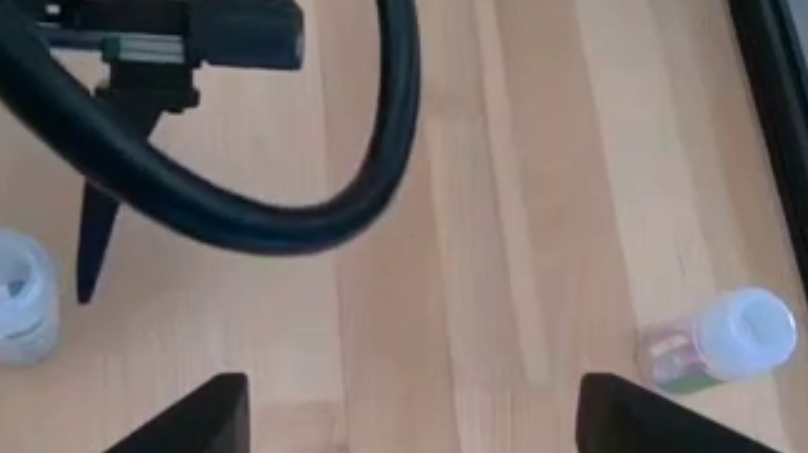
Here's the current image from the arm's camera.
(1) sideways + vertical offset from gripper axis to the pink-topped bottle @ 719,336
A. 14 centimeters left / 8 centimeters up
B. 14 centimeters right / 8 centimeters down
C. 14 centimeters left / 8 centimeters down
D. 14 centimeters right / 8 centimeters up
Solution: B.
